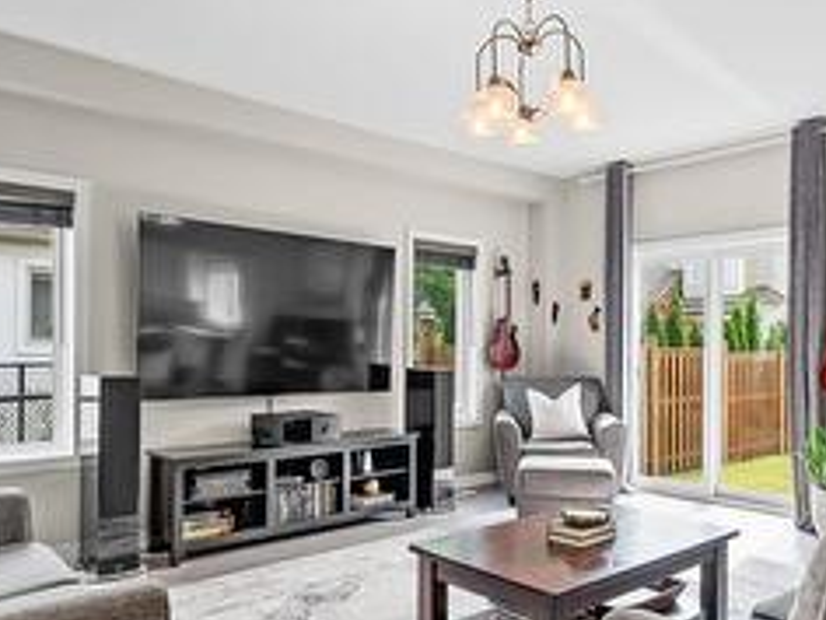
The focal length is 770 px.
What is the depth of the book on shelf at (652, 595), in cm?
277.7
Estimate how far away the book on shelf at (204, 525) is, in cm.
388.5
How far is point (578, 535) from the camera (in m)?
2.547
